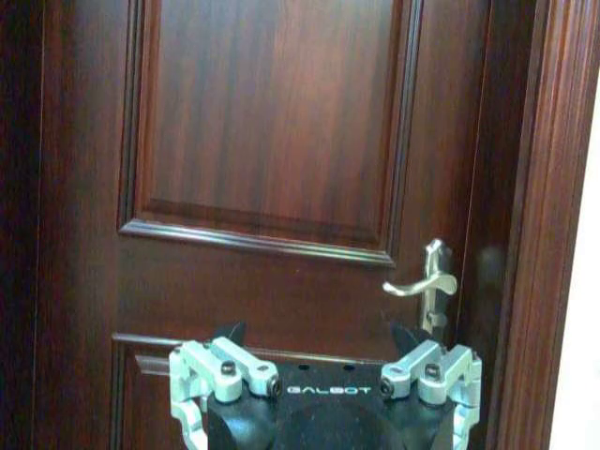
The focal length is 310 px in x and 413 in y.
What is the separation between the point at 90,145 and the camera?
51.4cm

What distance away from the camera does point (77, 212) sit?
517 millimetres

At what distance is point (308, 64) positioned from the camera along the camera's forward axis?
1.728 ft

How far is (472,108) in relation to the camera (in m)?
0.54

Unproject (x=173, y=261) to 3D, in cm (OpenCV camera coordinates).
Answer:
(-22.8, 4.3, 53.0)

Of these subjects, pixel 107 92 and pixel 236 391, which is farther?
pixel 107 92

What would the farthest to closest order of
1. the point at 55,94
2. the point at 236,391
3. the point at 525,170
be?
the point at 55,94, the point at 525,170, the point at 236,391

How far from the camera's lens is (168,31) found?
0.51 meters

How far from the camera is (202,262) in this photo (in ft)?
1.75

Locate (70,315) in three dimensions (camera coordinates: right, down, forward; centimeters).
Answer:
(-40.4, 11.3, 52.4)

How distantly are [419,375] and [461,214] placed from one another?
445mm

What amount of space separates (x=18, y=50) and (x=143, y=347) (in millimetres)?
391

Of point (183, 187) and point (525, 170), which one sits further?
point (183, 187)

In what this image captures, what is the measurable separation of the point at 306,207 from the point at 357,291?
5.65 inches

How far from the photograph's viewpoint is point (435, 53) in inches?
20.95

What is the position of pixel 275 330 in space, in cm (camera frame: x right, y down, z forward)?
(-5.5, 13.6, 54.3)

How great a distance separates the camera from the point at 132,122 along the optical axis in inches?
20.33

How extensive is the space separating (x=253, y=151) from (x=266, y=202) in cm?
6.9

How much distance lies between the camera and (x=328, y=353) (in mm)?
548

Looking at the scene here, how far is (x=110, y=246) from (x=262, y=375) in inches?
19.07

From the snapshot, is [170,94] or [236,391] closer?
[236,391]

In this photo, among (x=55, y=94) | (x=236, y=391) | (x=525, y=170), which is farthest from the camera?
(x=55, y=94)

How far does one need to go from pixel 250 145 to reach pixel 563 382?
568mm
